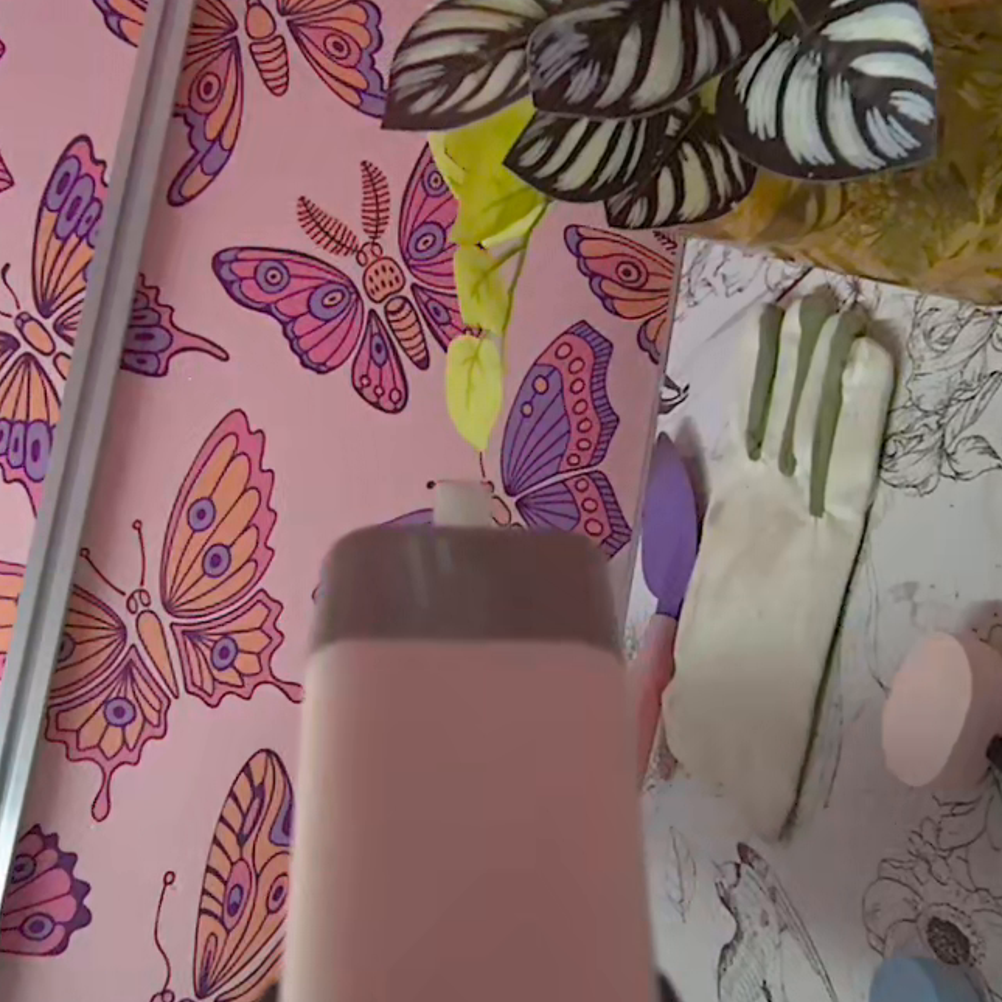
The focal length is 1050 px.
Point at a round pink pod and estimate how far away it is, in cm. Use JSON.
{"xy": [946, 710], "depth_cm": 39.8}
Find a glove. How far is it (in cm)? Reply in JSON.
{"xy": [791, 483], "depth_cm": 55.1}
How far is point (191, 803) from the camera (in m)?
0.739
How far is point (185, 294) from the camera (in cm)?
74.9
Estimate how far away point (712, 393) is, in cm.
67.4
